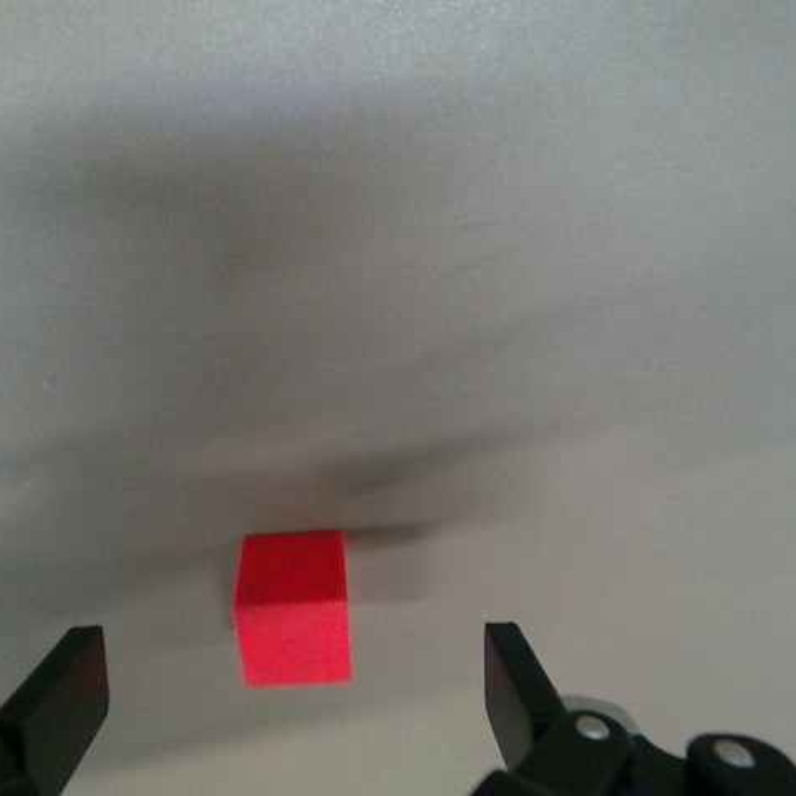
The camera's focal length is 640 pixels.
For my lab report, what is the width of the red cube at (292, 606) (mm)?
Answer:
34 mm
